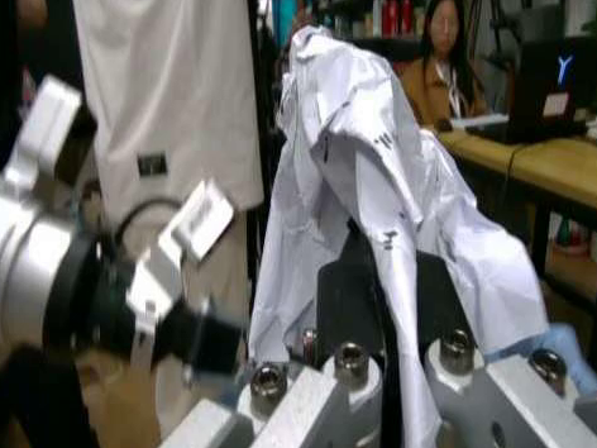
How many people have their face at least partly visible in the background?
One person.
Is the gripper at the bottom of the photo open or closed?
The gripper appears to be open.
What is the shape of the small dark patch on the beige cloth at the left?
Roughly rectangular.
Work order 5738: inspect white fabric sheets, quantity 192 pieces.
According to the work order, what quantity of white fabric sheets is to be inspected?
192 pieces.
Say how far the spot at pixel 538,168 is from the spot at pixel 72,115. Report lengths in inches.
about 46.6 inches
Give the depth of the spot at pixel 240,161 relative to the camera. Report lengths in inches.
about 31.4 inches
Find the distance between the laptop at 557,70 and the camera. Report lengths in inches.
about 50.9 inches
